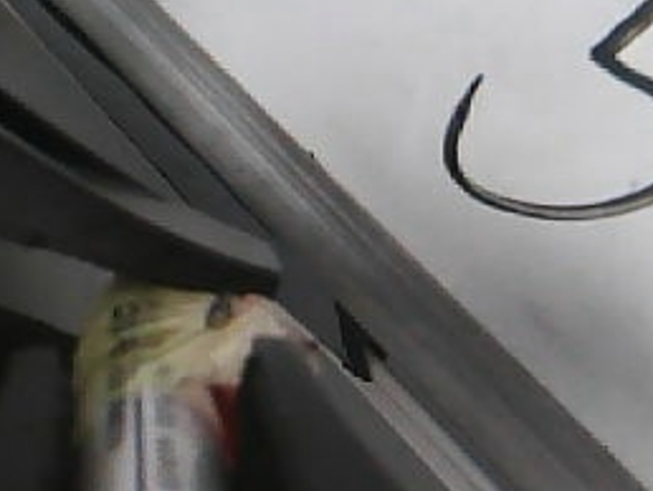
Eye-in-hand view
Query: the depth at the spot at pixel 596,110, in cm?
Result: 23.5 cm.
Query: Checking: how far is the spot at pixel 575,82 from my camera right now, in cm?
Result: 23.5 cm.
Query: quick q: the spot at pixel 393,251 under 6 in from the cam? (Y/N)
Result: N.
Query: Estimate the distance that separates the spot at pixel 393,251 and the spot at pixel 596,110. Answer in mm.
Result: 57 mm.
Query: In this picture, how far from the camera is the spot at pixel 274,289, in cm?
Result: 15.3 cm.
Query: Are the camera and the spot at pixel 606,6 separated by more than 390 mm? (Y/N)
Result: N.
